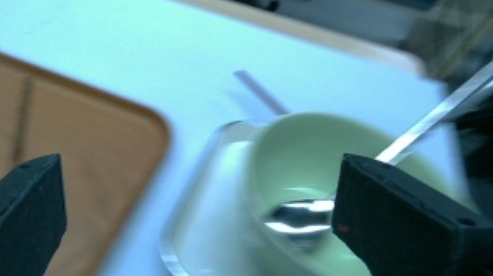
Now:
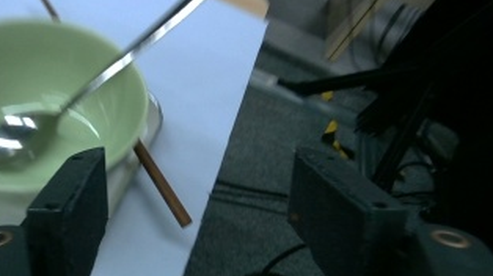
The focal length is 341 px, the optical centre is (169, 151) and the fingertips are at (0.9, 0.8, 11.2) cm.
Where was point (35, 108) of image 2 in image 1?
[308, 194]
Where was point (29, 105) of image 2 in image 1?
[301, 190]
